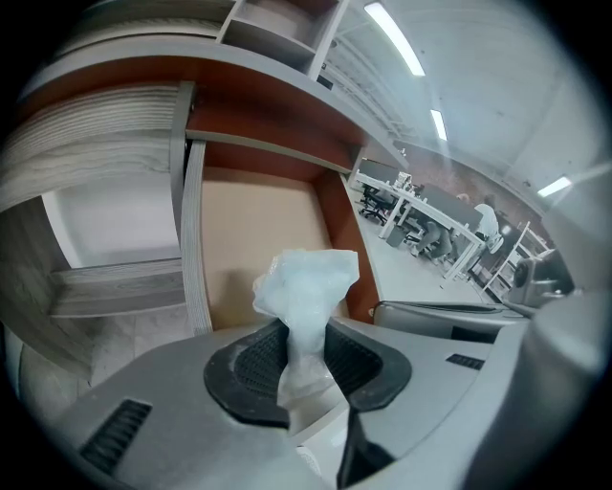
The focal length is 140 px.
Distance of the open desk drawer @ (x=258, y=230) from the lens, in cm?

approx. 17.2 cm

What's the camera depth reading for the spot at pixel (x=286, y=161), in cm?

approx. 18.9 cm

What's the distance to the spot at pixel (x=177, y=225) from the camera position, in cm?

approx. 12.0 cm

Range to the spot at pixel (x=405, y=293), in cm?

approx. 120.6 cm

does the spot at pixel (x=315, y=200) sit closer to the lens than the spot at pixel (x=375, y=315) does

nope

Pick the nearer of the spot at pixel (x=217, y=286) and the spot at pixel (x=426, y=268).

the spot at pixel (x=217, y=286)

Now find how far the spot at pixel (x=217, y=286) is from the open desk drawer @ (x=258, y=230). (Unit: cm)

approx. 8.0 cm

